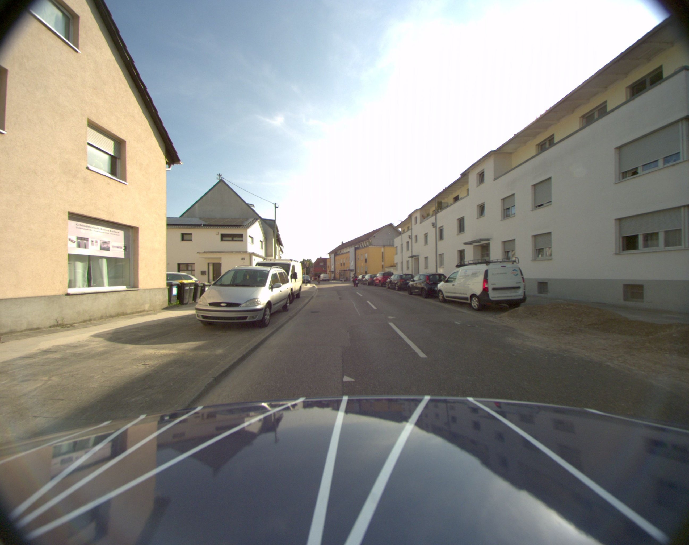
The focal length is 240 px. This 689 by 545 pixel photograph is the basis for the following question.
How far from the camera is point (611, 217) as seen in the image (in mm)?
9423

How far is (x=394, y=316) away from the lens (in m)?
8.95

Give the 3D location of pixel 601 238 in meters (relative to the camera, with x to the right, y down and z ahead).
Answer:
(10.36, -1.49, 9.81)

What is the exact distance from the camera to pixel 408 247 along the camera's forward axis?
116 feet

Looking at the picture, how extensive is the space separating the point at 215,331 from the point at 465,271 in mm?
9370

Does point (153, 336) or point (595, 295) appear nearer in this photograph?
point (153, 336)

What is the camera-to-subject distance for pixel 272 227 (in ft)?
98.2

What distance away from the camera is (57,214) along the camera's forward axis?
5.96 meters

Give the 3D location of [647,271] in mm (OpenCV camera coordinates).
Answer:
(10445, -134, 8366)

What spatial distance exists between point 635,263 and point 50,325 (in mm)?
17853

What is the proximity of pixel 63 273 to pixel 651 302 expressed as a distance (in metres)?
17.7

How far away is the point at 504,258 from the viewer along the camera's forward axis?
50.9 feet

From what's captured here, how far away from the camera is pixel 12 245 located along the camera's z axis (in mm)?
5181

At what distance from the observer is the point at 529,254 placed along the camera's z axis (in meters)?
13.4

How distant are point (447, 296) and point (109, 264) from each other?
13.0 metres

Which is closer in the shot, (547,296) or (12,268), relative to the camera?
(12,268)

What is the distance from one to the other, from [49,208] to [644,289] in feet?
58.6

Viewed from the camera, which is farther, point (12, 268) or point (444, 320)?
point (444, 320)

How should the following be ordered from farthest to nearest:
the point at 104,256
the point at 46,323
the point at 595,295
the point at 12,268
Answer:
the point at 595,295 > the point at 104,256 > the point at 46,323 > the point at 12,268

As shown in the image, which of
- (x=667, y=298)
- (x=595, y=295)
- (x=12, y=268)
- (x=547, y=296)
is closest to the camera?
(x=12, y=268)

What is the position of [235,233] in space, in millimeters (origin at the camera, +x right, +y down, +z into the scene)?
(-9739, -3697, 21311)

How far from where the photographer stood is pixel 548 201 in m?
12.3

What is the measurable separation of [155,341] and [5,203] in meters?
4.08
